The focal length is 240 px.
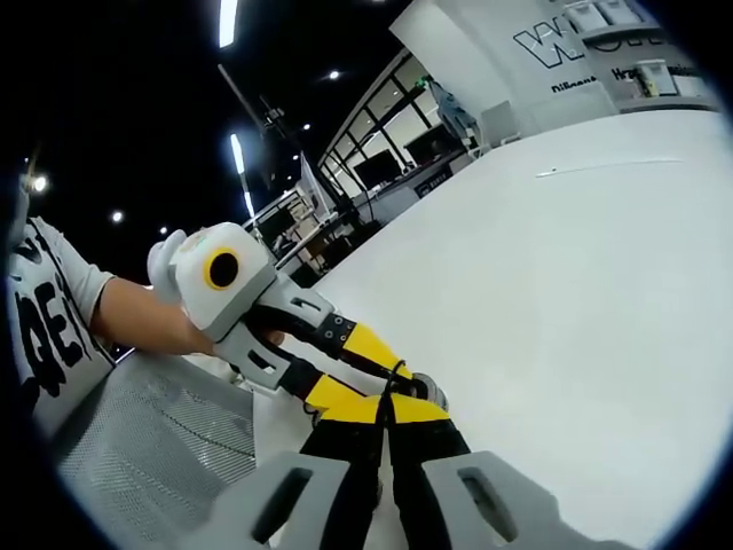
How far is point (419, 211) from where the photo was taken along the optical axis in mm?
635

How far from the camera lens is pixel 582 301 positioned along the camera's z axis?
120mm

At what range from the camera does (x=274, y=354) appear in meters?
0.147

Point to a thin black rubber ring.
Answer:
[391,378]

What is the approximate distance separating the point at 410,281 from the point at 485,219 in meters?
0.153

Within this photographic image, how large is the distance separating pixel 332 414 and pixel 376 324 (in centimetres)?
19.1

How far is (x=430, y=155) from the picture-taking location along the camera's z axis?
2.574m

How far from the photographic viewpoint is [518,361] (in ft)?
0.410

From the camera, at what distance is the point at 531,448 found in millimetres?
76

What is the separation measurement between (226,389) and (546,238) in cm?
45.8

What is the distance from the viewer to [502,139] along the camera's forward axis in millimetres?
1736

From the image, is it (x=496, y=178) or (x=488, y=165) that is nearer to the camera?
(x=496, y=178)

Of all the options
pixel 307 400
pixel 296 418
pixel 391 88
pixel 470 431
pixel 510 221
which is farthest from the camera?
pixel 391 88

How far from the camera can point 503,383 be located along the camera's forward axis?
120 millimetres

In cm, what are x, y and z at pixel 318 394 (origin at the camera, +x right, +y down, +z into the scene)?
(-3.5, 6.7, 12.9)

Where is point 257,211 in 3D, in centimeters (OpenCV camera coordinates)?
(-251.0, -144.2, 441.9)

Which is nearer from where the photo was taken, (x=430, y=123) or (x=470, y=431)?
(x=470, y=431)

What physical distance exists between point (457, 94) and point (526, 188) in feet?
7.233

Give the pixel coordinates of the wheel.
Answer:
[431, 395]
